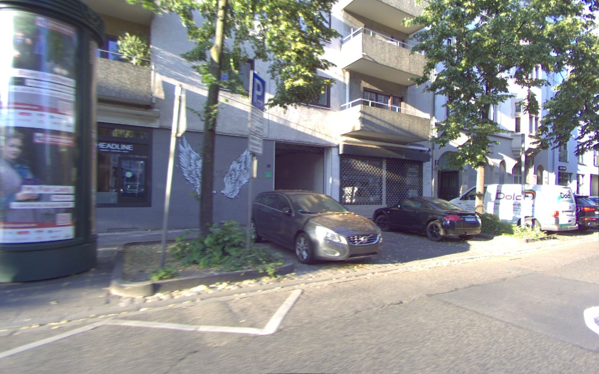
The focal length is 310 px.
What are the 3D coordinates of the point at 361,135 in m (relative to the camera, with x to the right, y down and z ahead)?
(2.98, -2.60, 15.32)

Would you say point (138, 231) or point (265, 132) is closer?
point (138, 231)

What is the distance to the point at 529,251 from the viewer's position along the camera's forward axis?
26.7 ft

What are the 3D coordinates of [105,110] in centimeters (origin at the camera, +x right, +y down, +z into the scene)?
(-626, -242, 980)

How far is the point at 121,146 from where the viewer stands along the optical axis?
1004 cm

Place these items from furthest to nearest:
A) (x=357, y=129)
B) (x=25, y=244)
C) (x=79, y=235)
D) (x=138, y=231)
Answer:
(x=357, y=129), (x=138, y=231), (x=79, y=235), (x=25, y=244)

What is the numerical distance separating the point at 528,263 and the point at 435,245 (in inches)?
91.7

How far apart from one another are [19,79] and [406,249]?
835 cm

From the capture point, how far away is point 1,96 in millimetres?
4591

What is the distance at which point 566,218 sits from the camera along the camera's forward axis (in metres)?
11.6

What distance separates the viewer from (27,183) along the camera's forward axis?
4.69m

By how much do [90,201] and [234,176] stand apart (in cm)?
659

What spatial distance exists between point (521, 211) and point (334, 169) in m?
7.40

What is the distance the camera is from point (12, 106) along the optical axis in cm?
462

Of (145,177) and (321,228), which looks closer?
(321,228)

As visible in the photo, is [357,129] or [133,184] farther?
[357,129]

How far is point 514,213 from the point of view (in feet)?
40.1

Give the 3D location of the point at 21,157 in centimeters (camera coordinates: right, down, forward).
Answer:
(-428, -47, 469)

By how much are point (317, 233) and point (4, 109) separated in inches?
210

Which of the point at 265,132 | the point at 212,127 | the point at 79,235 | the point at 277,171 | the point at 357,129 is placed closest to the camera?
the point at 79,235

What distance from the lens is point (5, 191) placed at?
4616 mm

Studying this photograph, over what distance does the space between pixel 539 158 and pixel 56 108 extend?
30711mm

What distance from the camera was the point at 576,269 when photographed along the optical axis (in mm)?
6139
